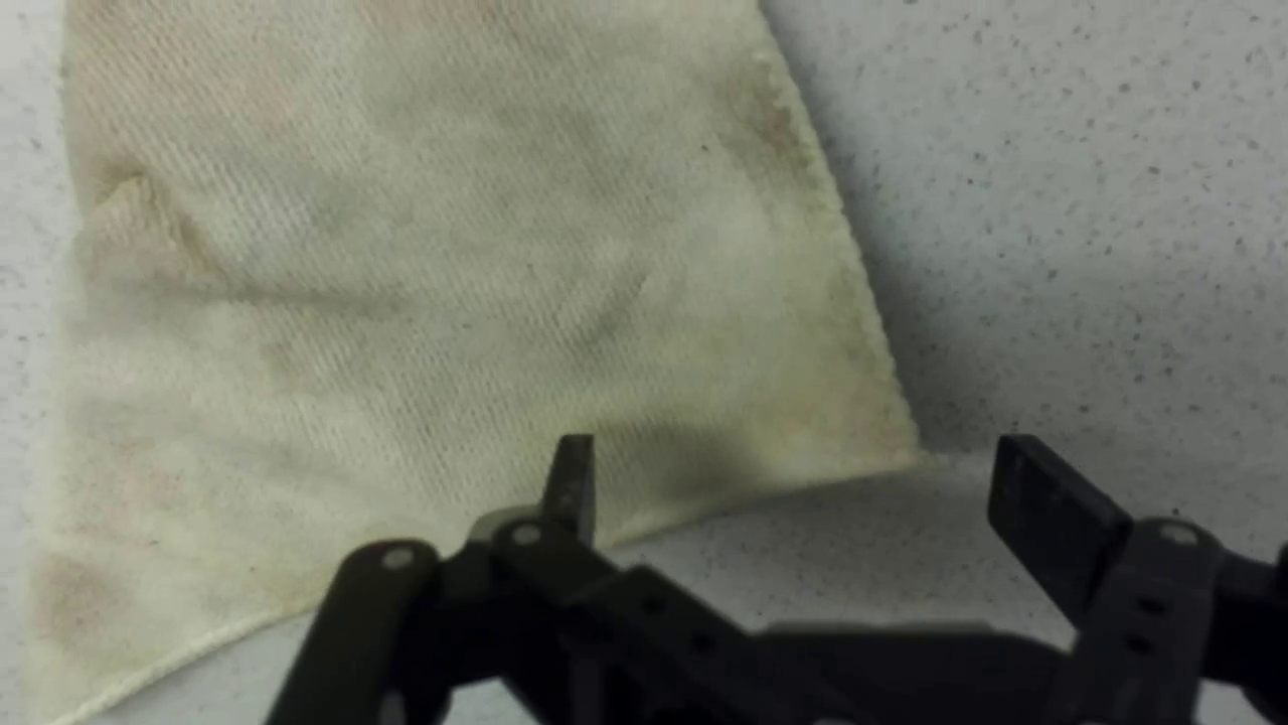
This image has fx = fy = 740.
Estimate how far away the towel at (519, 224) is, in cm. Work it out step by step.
True size ≈ 20.1 cm
Endpoints: (49, 368), (815, 134)
Size in the image = √((815 − 49)² + (368 − 134)²) = 801 px
Depth = focal length × true size / size in the image = 740 × 20.1 / 801 = 18.6 cm
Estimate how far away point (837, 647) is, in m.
0.093
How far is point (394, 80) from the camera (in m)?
0.163
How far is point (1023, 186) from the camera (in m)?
0.169
